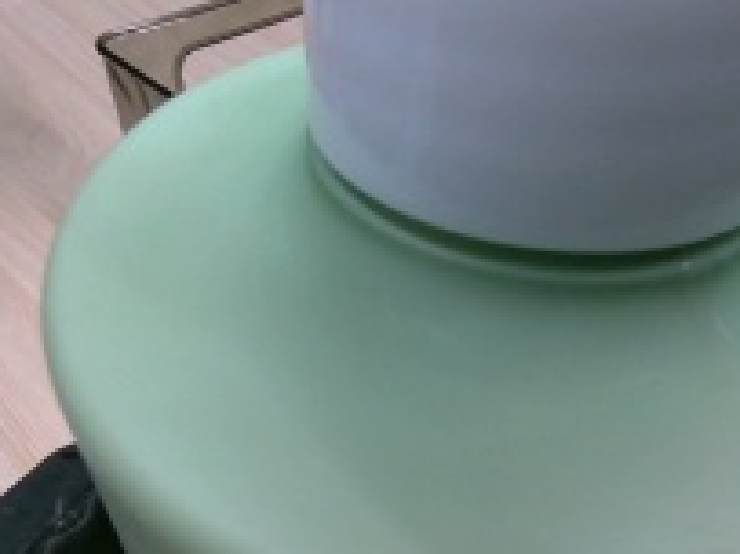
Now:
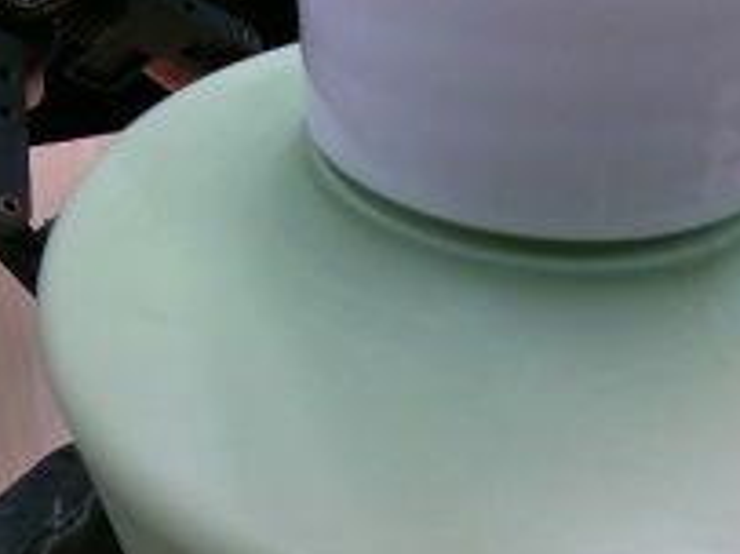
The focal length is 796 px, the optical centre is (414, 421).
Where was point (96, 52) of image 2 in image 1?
out of view
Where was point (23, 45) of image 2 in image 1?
out of view
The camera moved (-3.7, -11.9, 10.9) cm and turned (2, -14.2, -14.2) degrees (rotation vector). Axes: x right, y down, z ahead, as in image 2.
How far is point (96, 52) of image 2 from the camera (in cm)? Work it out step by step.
Match in image 1: out of view, so can't triangulate
Depth by eye ≈ 22.2 cm
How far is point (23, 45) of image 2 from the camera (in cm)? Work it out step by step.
Match in image 1: out of view, so can't triangulate
Depth by eye ≈ 19.3 cm
